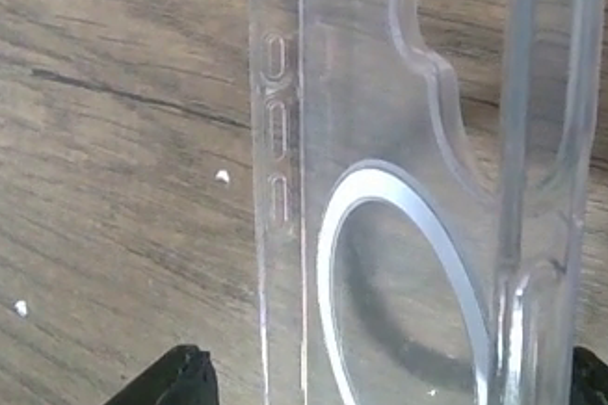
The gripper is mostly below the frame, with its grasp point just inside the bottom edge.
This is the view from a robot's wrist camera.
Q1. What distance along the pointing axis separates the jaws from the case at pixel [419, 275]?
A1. ~31 millimeters.

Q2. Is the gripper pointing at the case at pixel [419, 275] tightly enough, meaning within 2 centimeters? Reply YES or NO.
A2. YES.

